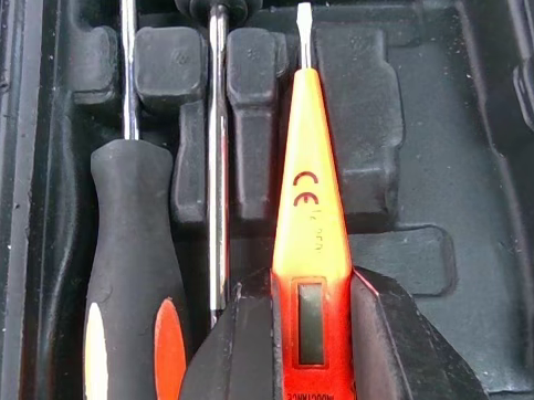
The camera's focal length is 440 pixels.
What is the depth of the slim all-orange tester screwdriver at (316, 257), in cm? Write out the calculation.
True size ≈ 1.7 cm
Edges: (273, 259), (350, 257)
Size in the image = √((350 − 273)² + (259 − 257)²) = 77 px
Distance = focal length × true size / size in the image = 440 × 1.7 / 77 = 9.7 cm
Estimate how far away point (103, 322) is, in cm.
9.3
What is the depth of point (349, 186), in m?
0.103
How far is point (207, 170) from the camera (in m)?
0.106
